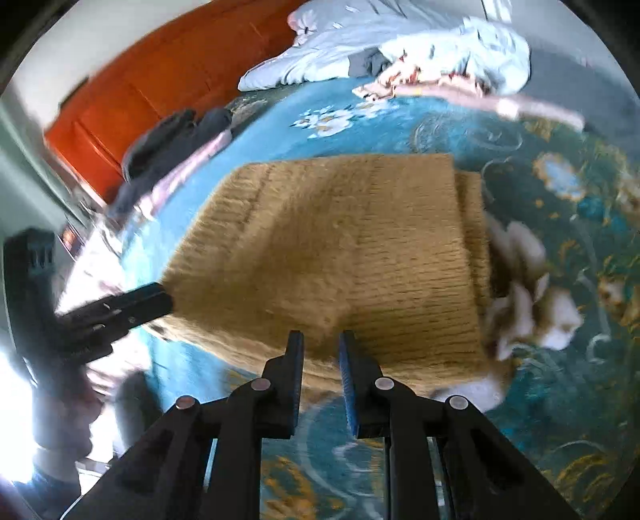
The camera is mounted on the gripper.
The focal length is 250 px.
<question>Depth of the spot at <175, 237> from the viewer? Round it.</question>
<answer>Depth: 38 centimeters.</answer>
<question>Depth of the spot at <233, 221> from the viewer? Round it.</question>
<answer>Depth: 22 centimeters.</answer>
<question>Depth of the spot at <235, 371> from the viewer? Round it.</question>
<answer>Depth: 20 centimeters.</answer>
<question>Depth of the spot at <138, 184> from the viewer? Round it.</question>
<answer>Depth: 43 centimeters.</answer>
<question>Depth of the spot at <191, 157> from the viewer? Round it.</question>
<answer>Depth: 50 centimeters.</answer>
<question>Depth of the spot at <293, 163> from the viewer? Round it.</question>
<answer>Depth: 24 centimeters.</answer>
